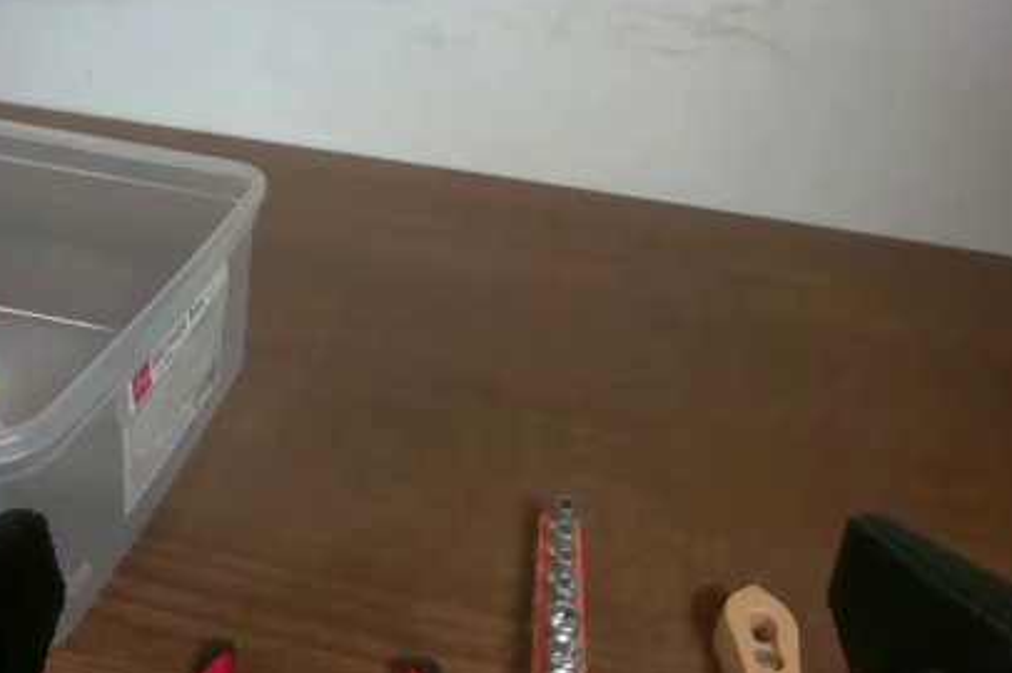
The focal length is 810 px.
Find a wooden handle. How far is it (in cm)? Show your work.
Pixel: (759, 631)
Edge pixels: (717, 651), (799, 644)
Apparent size = √((799 − 717)² + (651 − 644)²) = 82 px
True size ≈ 2.7 cm
Distance = focal length × true size ÷ apparent size = 810 × 2.7 ÷ 82 = 26.7 cm
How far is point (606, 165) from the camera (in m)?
0.616
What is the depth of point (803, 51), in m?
0.558
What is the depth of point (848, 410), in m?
0.418
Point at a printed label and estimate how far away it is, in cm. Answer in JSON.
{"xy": [170, 385], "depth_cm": 27.9}
